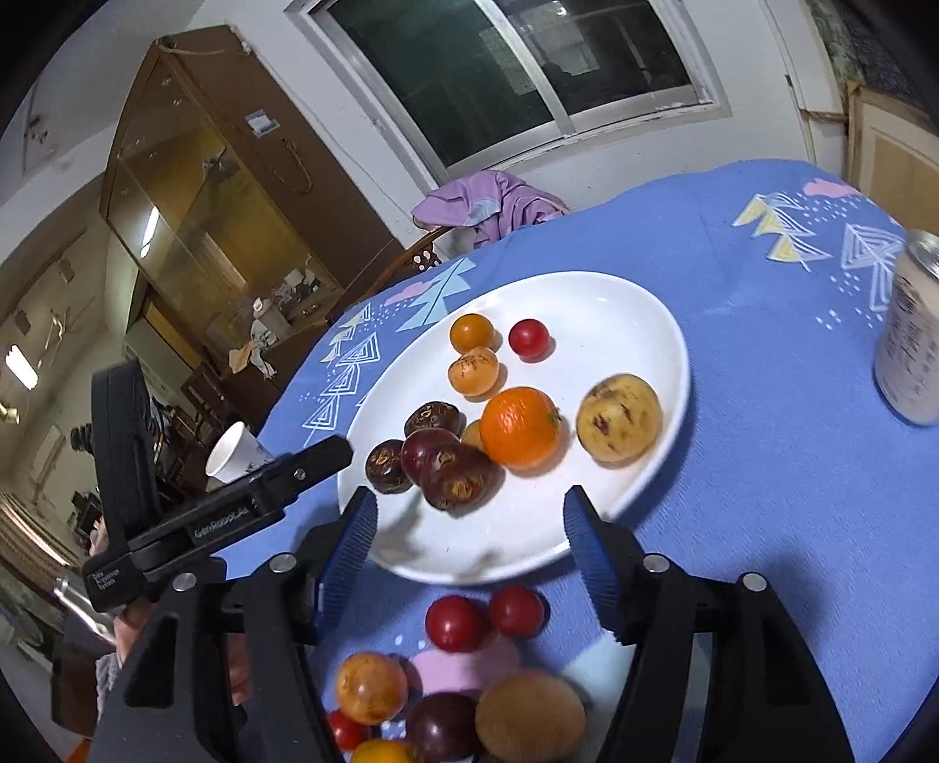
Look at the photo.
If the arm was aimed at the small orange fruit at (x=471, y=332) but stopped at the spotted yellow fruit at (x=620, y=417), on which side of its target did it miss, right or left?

Right

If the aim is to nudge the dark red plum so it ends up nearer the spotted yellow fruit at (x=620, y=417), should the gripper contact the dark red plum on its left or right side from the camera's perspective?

Left

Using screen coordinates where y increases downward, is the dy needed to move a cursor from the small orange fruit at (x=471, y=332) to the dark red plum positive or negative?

Positive

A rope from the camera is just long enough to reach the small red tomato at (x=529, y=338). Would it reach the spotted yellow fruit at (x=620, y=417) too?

Yes

